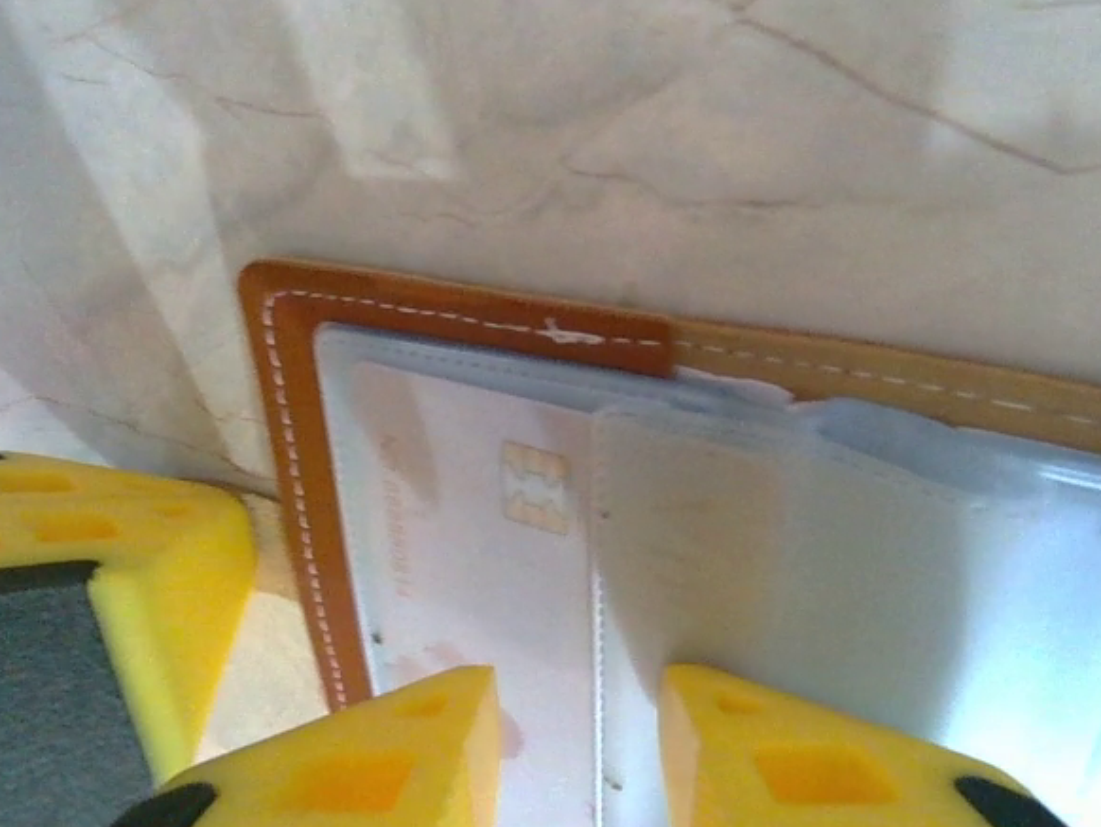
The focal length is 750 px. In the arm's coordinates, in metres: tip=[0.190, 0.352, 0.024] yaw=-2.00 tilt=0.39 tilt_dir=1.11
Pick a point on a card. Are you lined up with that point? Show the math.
Card: pixel (473, 536)
Spot straight below the gripper: (594, 675)
Gap right in the picture ≈ -0.017 m
Gap up in the picture ≈ 0.018 m
Picture right, in the arm's axes = (cos(yaw), sin(yaw)) = (cos(-2.00), sin(-2.00)) = (-0.416, -0.909)
Picture up, in the arm's axes = (-sin(yaw), cos(yaw)) = (0.909, -0.416)
Move = gap right × picture right + gap up × picture up = -0.017 × (-0.416, -0.909) + 0.018 × (0.909, -0.416) = (0.023, 0.008) m
New position = tip + move = (0.190, 0.352) + (0.023, 0.008) = (0.213, 0.360) m
Length of the move = √(0.023² + 0.008²) = 0.024 m
Lined up (within 0.02 m)? 0.024 ≥ 0.02, so no
